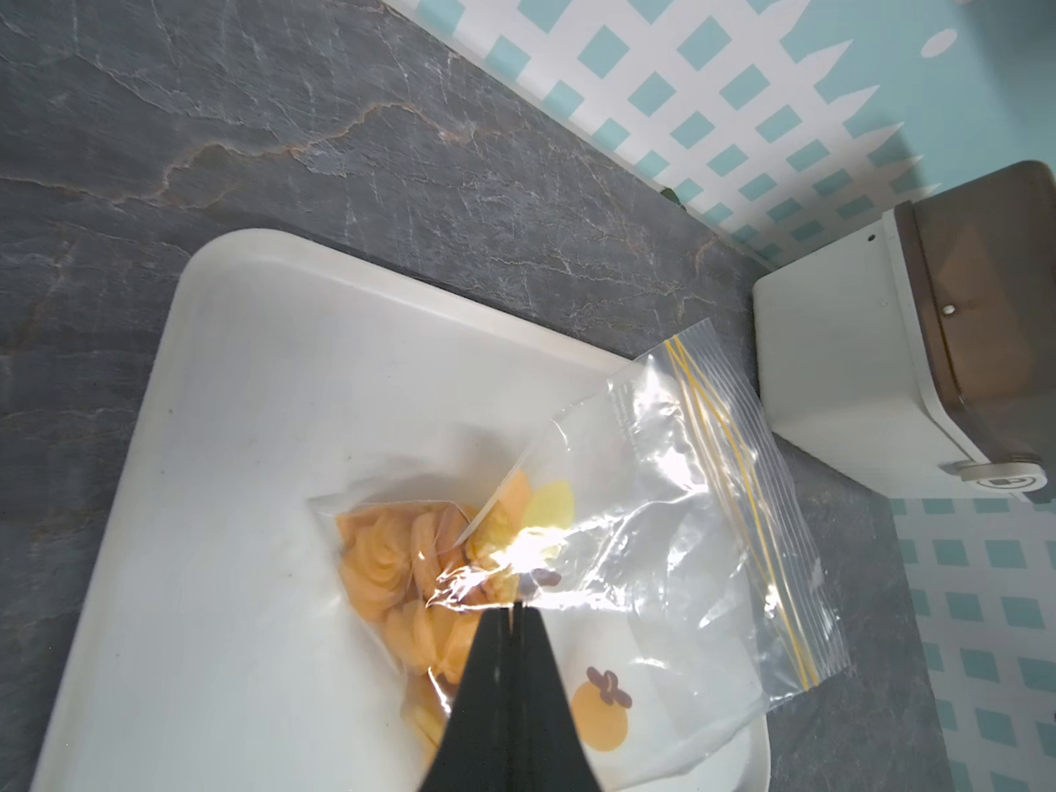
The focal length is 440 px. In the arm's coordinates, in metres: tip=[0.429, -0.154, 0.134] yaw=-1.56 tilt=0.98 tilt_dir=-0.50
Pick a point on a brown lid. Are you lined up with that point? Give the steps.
Brown lid: pixel (1025, 353)
Where the gripper would land if lowered vertically: (342, 596)
Gap right in the image ≈ 0.383 m
Gap up in the image ≈ 0.133 m
Image right, in the arm's axes = (cos(yaw), sin(yaw)) = (cos(-1.56), sin(-1.56)) = (0.011, -1.000)
Image up, in the arm's axes = (-sin(yaw), cos(yaw)) = (1.000, 0.011)
Move = gap right × image right + gap up × image up = 0.383 × (0.011, -1.000) + 0.133 × (1.000, 0.011) = (0.137, -0.382) m
New position = tip + move = (0.429, -0.154) + (0.137, -0.382) = (0.566, -0.536) m
Length of the move = √(0.137² + (-0.382)²) = 0.406 m
Lined up (within 0.02 m)? 0.406 ≥ 0.02, so no
